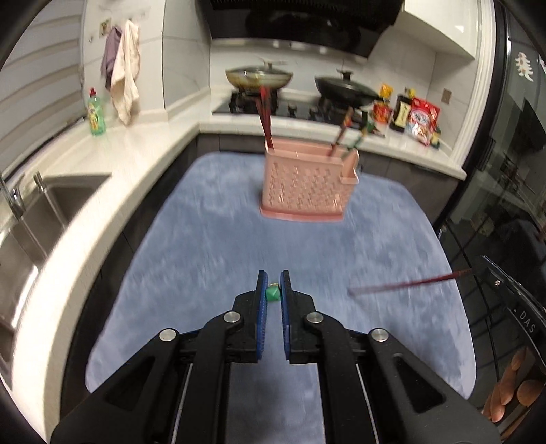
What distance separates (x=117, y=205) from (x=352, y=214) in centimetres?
51.5

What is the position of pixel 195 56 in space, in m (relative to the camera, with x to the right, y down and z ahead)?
(-0.391, -0.818, 0.750)

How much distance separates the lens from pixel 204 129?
707 millimetres

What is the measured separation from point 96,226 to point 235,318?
1.228ft

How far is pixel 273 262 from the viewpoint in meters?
0.354

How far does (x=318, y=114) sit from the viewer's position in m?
0.864

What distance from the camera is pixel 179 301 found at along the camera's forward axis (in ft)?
0.917

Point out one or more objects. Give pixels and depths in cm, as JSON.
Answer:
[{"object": "pink utensil basket", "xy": [307, 181], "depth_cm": 37.8}, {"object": "dark red chopstick", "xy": [410, 283], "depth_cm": 33.0}, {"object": "blue mat", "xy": [205, 239], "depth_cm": 37.3}]

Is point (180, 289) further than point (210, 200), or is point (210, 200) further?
point (210, 200)

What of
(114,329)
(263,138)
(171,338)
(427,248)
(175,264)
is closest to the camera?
(171,338)

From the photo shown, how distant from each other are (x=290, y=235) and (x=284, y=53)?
1127 millimetres

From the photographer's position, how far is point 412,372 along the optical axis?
1.68 inches

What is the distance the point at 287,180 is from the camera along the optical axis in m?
0.379

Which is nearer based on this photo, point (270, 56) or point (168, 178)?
point (168, 178)

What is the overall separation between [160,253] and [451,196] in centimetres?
134.9

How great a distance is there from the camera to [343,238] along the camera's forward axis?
1.354ft

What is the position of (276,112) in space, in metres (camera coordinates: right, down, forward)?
(0.014, -0.468, 0.821)

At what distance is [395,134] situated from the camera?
90.6 centimetres
